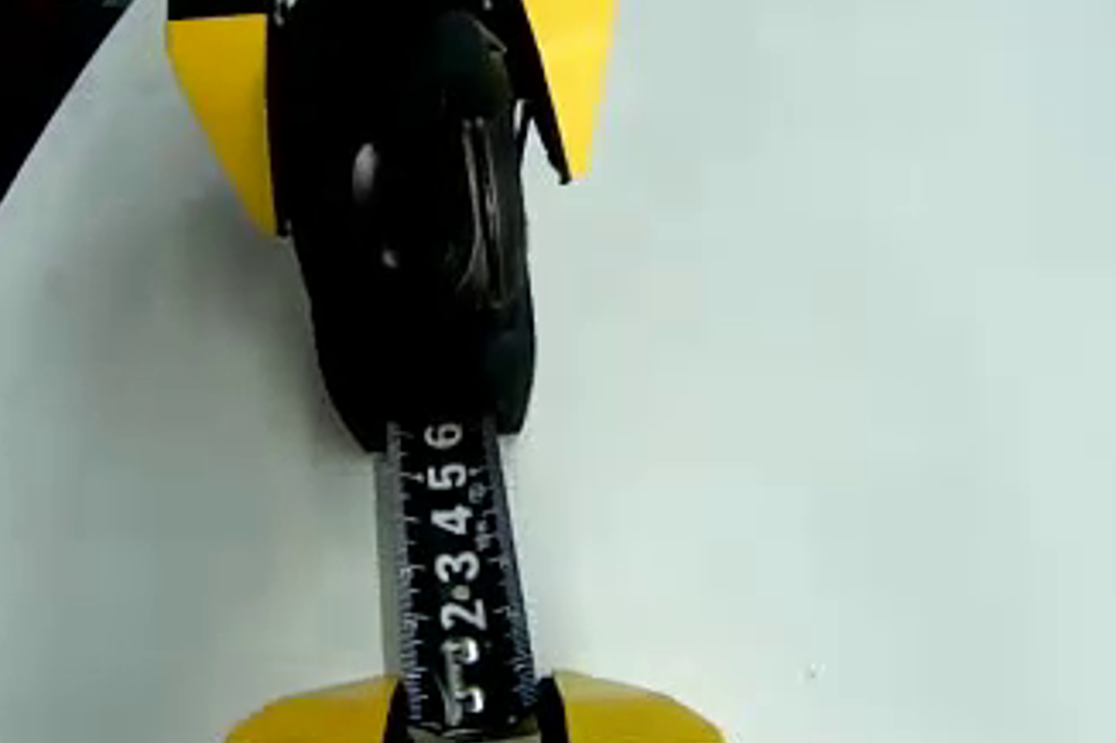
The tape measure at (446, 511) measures 2cm across.
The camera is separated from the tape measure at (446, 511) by 13cm.
